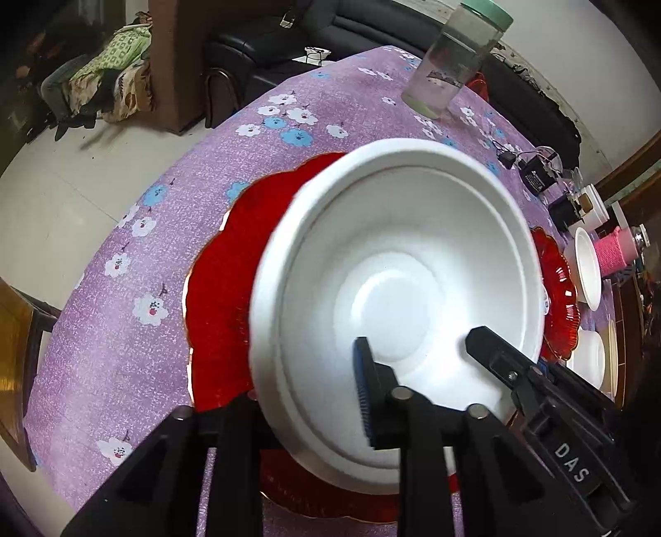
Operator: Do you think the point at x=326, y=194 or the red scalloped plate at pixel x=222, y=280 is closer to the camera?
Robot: the point at x=326, y=194
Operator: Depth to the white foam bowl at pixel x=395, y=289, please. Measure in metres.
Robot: about 0.135 m
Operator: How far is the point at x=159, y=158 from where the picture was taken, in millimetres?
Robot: about 931 mm
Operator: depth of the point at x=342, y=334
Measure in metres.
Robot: about 0.121 m
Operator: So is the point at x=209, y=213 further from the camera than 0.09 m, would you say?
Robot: yes
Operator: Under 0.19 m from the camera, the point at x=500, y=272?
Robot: yes
